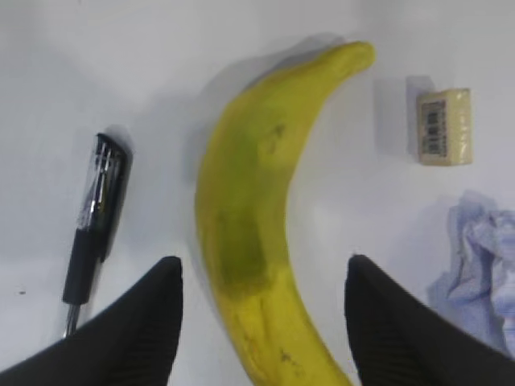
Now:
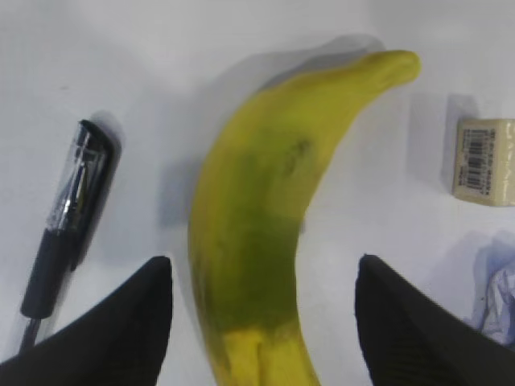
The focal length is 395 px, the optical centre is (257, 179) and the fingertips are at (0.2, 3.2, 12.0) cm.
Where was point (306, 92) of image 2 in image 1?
[278, 86]
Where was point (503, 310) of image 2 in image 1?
[474, 259]
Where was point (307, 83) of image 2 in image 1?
[279, 79]
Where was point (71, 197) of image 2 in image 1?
[95, 199]
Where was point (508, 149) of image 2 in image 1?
[459, 114]
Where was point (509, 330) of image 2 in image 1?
[482, 277]
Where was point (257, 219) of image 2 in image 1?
[250, 194]
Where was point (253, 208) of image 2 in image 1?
[244, 186]
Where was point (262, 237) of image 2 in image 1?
[255, 209]
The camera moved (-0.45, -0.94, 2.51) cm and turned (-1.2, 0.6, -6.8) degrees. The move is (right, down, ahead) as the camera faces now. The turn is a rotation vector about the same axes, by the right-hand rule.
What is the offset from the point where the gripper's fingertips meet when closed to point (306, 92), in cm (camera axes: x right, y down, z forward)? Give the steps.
In image 1: (278, 86)
Lens distortion: small
Corrected for the turn = (278, 86) rotated by (1.2, -0.6, 6.8) degrees = (285, 80)
Parallax in x = 285 - 306 = -21 px
Pixels from centre = 285 - 257 = 28 px
Depth = (focal length * move right - pixels from centre * move ahead) / parallax = (395 * (-0.45) - 28 * 2.51) / (-21) = (-177.75 - 70.28) / (-21) = -248.03 / (-21) = 11.8 cm
Right of the camera = (x - centre x) * depth / focal length = (306 - 257) * 11.8 / 395 = 1.5 cm
Down from the camera = (y - centre y) * depth / focal length = (92 - 179) * 11.8 / 395 = -2.6 cm
Offset = (right, down, depth) - fingertips = (1.5, -2.6, 11.8) - (0.2, 3.2, 12.0) = (1.3, -5.8, -0.2) cm
Between the fingers? no
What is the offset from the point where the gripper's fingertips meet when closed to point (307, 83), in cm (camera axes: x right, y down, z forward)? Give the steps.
In image 1: (279, 79)
Lens distortion: small
Corrected for the turn = (279, 79) rotated by (1.2, -0.6, 6.8) degrees = (287, 73)
Parallax in x = 287 - 307 = -20 px
Pixels from centre = 287 - 257 = 30 px
Depth = (focal length * move right - pixels from centre * move ahead) / parallax = (395 * (-0.45) - 30 * 2.51) / (-20) = (-177.75 - 75.3) / (-20) = -253.05 / (-20) = 12.7 cm
Right of the camera = (x - centre x) * depth / focal length = (307 - 257) * 12.7 / 395 = 1.6 cm
Down from the camera = (y - centre y) * depth / focal length = (83 - 179) * 12.7 / 395 = -3.1 cm
Offset = (right, down, depth) - fingertips = (1.6, -3.1, 12.7) - (0.2, 3.2, 12.0) = (1.4, -6.3, 0.7) cm
Between the fingers? no
